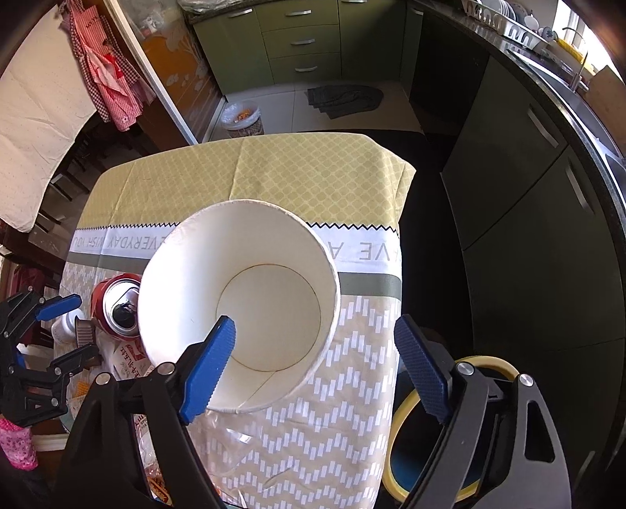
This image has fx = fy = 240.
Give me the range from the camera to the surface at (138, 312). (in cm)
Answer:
13.3 centimetres
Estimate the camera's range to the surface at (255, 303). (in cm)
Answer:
23.7 centimetres
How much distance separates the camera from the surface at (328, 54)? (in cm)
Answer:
113.5 centimetres
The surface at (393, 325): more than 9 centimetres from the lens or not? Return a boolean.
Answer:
true
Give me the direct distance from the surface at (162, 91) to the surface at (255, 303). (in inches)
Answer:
48.0 inches
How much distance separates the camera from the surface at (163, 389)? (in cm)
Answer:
6.0 centimetres
